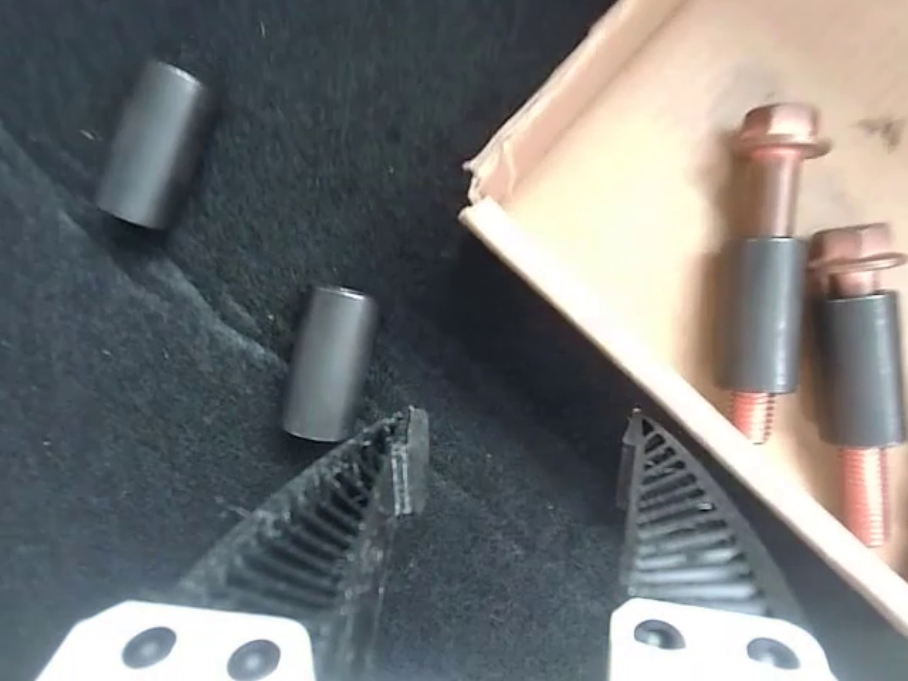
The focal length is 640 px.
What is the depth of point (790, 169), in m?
0.152
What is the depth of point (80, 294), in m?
0.157
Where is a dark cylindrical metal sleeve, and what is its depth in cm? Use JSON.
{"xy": [332, 351], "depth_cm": 14.6}
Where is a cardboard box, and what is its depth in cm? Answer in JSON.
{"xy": [600, 185], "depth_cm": 15.7}
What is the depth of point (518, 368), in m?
0.160
